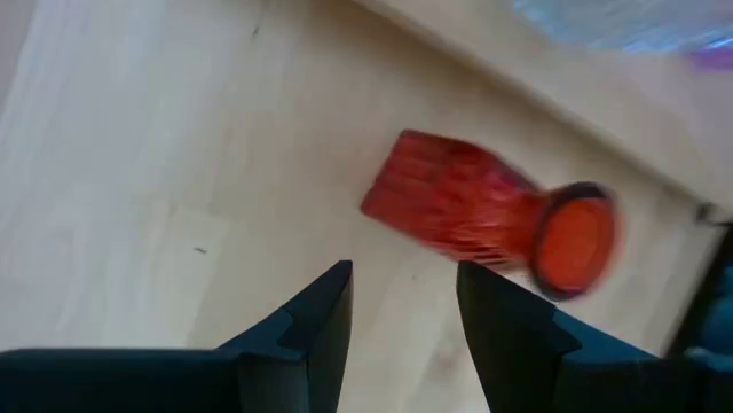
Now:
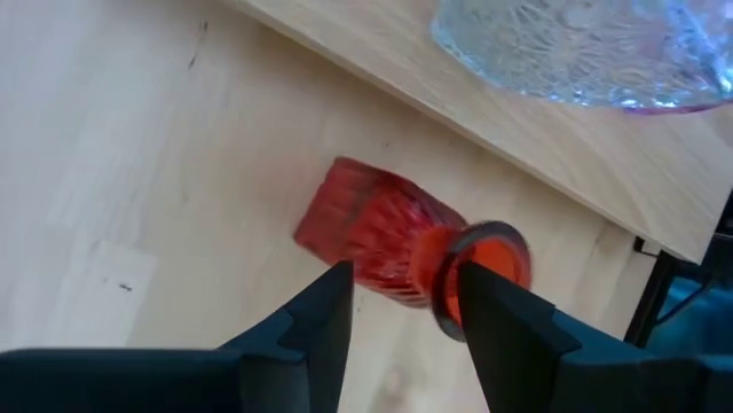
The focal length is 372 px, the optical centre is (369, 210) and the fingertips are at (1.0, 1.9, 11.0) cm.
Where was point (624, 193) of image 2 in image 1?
[693, 155]
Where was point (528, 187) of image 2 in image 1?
[585, 153]
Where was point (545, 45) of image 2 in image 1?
out of view
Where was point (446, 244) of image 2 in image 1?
[531, 208]
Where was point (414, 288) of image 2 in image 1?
[496, 252]
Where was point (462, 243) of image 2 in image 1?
[550, 206]
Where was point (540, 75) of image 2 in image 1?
[616, 22]
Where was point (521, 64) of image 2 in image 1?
[595, 13]
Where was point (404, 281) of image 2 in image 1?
[487, 245]
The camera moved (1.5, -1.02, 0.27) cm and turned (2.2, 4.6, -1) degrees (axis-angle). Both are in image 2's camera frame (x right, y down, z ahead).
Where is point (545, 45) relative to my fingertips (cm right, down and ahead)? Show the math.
In image 1: out of view, so can't triangulate
Estimated depth ≈ 10.9 cm
Right of the camera = (x − centre x) × depth / focal length = (545 − 369) × 10.9 / 372 = 5.2 cm
Down from the camera = (y − centre y) × depth / focal length = (45 − 210) × 10.9 / 372 = -4.8 cm
From the fingertips = (right, down, depth) − fingertips = (5.2, -4.8, 10.9) − (1.0, 1.9, 11.0) = (4.2, -6.7, -0.1) cm
Would the fingertips close on that exact spot? no
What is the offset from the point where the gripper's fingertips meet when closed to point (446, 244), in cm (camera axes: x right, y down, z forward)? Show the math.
In image 1: (531, 208)
Lens distortion: small
With the camera's turn undone = (531, 208) rotated by (-2.2, -4.6, 1) degrees = (497, 225)
Parallax in x = 497 − 446 = 51 px
Pixels from centre = 497 − 369 = 128 px
Depth = (focal length × move right − pixels from centre × move ahead) / parallax = (372 × 1.5 − 128 × 0.27) / 51 = (558 − 34.56) / 51 = 523.44 / 51 = 10.3 cm
Right of the camera = (x − centre x) × depth / focal length = (446 − 369) × 10.3 / 372 = 2.1 cm
Down from the camera = (y − centre y) × depth / focal length = (244 − 210) × 10.3 / 372 = 0.9 cm
From the fingertips = (right, down, depth) − fingertips = (2.1, 0.9, 10.3) − (1.0, 1.9, 11.0) = (1.1, -1.0, -0.7) cm
Would the fingertips close on that exact spot? maybe
